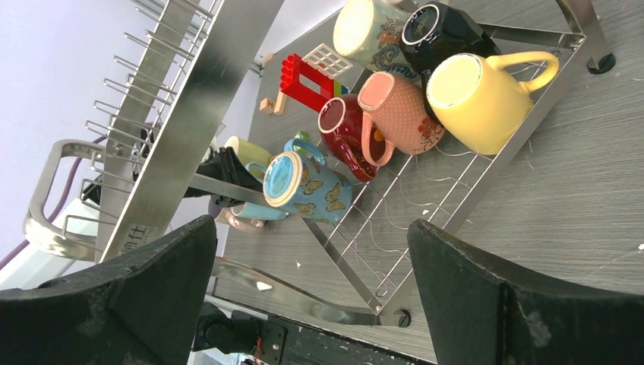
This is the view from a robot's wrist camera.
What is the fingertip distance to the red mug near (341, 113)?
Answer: 33.6cm
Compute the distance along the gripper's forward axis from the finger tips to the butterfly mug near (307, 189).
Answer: 20.4cm
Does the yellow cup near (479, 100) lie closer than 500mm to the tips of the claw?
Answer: yes
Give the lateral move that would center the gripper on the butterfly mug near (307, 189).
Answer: 1.1cm to the left
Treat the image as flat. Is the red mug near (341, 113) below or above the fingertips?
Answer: above
